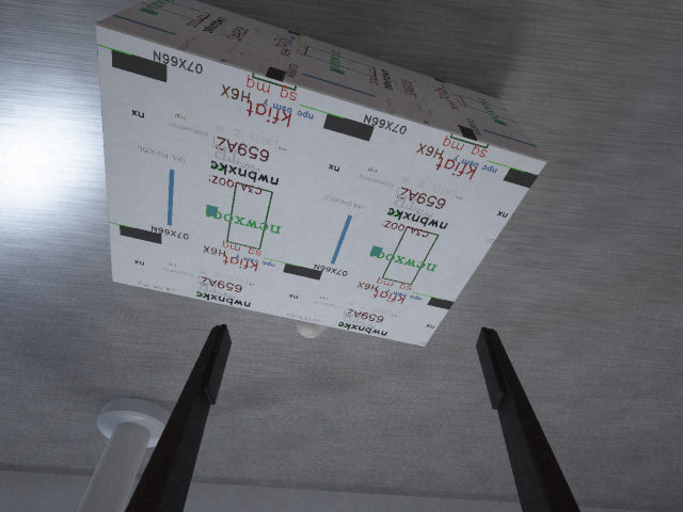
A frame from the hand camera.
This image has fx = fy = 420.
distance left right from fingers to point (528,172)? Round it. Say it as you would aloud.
Nine centimetres right
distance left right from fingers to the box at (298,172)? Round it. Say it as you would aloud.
Three centimetres left
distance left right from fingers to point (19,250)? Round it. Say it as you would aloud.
Thirty centimetres left
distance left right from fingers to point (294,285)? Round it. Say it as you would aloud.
Four centimetres left
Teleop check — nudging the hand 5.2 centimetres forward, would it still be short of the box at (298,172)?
Yes
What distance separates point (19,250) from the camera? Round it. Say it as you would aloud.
Thirty-eight centimetres
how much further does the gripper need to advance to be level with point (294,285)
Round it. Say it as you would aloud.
Twelve centimetres
